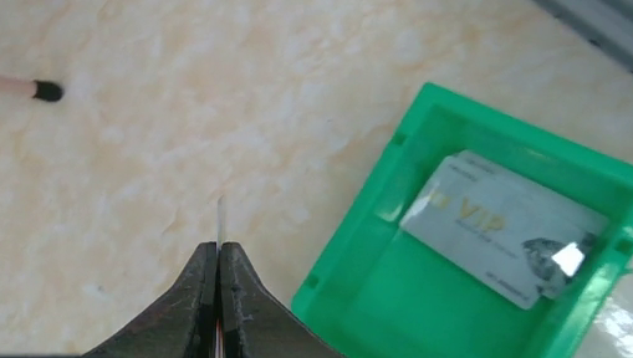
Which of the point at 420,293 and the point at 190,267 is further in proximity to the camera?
the point at 420,293

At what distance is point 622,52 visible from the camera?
36.4 cm

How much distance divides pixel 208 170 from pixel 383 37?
0.538ft

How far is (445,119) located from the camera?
307 mm

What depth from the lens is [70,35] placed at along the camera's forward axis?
0.495 m

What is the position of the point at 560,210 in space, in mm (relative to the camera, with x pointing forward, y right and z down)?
(321, 133, 18)

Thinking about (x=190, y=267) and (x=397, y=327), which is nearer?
(x=190, y=267)

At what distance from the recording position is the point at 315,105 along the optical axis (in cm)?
40.2

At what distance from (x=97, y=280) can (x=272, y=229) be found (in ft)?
0.519

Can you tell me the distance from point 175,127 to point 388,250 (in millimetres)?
199

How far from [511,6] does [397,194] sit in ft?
0.519

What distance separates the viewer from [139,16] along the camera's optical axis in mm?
474

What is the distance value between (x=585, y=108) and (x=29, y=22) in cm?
50.1

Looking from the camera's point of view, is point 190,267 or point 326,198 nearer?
point 190,267

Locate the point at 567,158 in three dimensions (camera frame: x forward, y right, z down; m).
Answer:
(0.272, 0.116, -0.010)

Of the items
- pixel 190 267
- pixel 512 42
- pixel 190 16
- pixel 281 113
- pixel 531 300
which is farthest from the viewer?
pixel 190 16

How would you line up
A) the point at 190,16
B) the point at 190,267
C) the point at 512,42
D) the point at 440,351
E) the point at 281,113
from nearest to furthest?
1. the point at 190,267
2. the point at 440,351
3. the point at 512,42
4. the point at 281,113
5. the point at 190,16

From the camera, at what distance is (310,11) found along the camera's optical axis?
0.423 metres

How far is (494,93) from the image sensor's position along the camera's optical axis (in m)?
0.368

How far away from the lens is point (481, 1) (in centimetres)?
38.5

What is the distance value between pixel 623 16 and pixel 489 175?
0.143m

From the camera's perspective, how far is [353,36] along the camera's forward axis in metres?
0.407

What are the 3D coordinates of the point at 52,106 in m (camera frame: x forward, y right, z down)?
(0.481, -0.251, -0.070)
